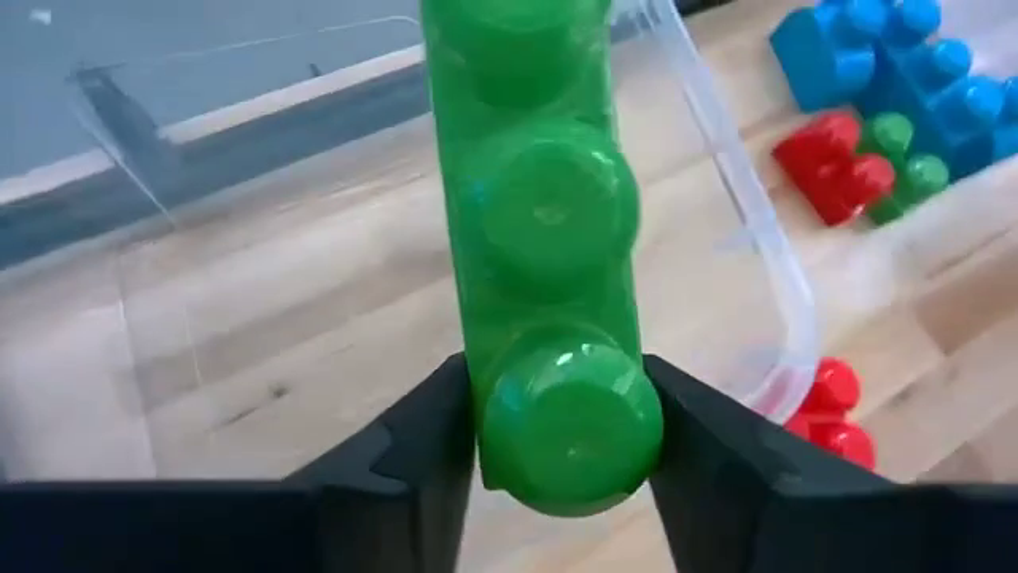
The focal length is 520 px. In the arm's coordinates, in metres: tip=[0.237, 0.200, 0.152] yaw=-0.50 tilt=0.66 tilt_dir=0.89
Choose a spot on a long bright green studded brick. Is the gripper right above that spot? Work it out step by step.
Long bright green studded brick: at (541, 207)
Spot straight below the gripper: (560, 380)
Offset right in the picture ~ -0.011 m
Offset up in the picture ~ 0.022 m
Picture right, in the arm's axes = (cos(yaw), sin(yaw)) = (cos(-0.50), sin(-0.50)) = (0.878, -0.479)
Picture up, in the arm's axes = (-sin(yaw), cos(yaw)) = (0.479, 0.878)
Move = offset right * picture right + offset up * picture up = -0.011 * (0.878, -0.479) + 0.022 * (0.479, 0.878) = (0.001, 0.025) m
New position = tip + move = (0.237, 0.200) + (0.001, 0.025) = (0.238, 0.225) m
Distance to move = sqrt(0.001**2 + 0.025**2) = 0.025 m
Lined up (within 0.02 m)? 0.025 >= 0.02, so no
